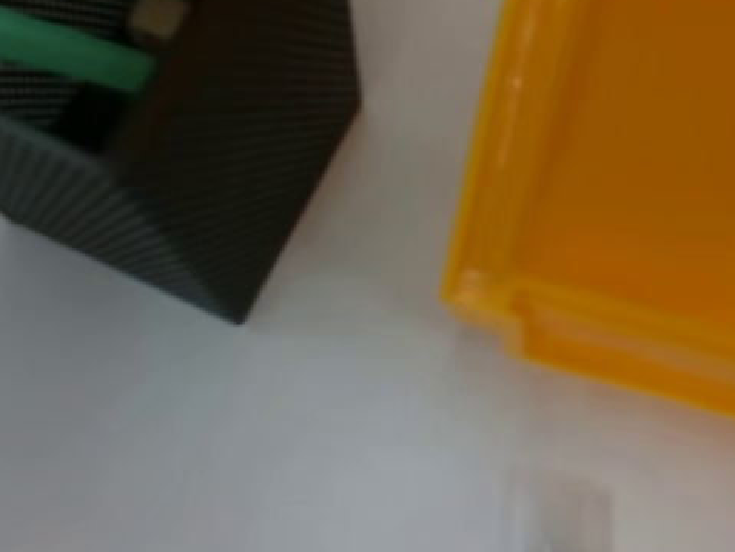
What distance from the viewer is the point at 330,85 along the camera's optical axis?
219 mm

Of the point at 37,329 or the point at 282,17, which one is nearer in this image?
the point at 282,17

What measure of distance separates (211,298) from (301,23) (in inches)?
2.58

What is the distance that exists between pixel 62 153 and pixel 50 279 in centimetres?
10.9

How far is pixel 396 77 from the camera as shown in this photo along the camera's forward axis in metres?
0.258

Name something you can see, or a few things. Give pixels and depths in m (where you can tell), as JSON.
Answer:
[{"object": "mint-green art knife", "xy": [3, 33]}, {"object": "eraser", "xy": [157, 14], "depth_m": 0.245}]

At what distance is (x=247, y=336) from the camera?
23.8 centimetres

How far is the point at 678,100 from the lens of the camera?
0.244 m

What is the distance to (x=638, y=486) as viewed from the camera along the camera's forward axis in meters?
0.220

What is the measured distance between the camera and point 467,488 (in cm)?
22.2

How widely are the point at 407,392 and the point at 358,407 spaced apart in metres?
0.013

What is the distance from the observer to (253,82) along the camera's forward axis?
6.89 inches

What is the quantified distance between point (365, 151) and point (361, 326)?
0.049 metres

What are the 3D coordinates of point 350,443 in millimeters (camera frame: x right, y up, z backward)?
(-4, -41, -228)

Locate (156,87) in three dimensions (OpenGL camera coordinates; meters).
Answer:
(-0.032, 0.029, -0.145)

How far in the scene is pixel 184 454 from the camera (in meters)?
0.229

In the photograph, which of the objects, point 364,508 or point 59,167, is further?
point 364,508
